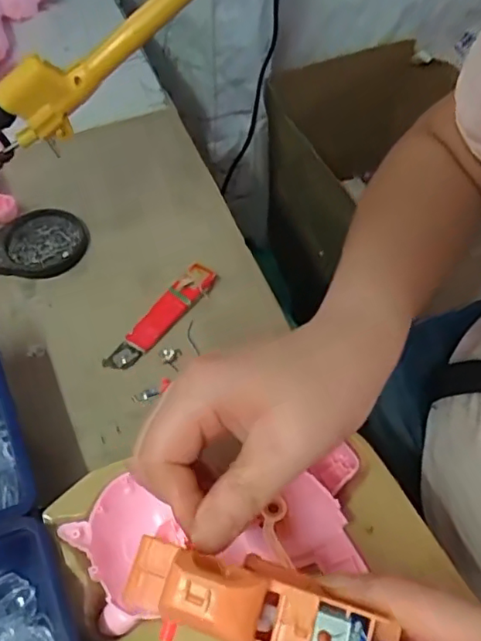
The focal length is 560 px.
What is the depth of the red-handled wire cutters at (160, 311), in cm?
40.3
